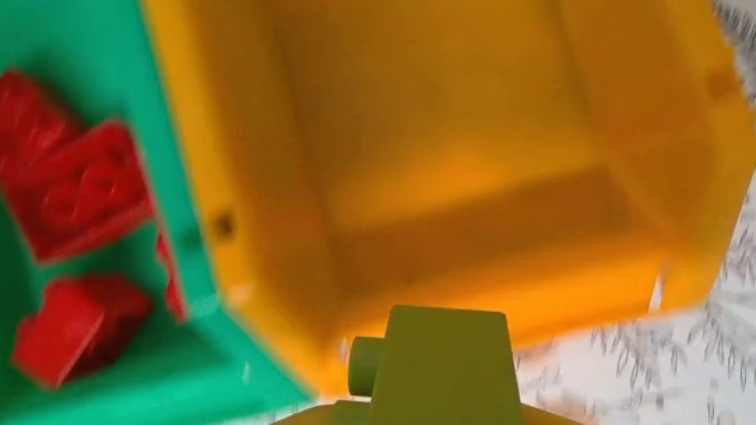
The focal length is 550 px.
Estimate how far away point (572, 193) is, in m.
0.19
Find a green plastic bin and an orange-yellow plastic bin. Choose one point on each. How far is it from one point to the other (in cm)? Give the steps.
Green plastic bin: at (48, 0), depth ≈ 21.0 cm
Orange-yellow plastic bin: at (452, 97), depth ≈ 19.5 cm
Gap across the image ≈ 16.2 cm
Depth gap = 21.0 - 19.5 = 1.5 cm
Straight-line distance = √(gap across the image² + depth gap²) = √(16.2² + 1.5²) = 16.3 cm
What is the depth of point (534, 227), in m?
0.19
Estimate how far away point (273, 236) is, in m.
0.14
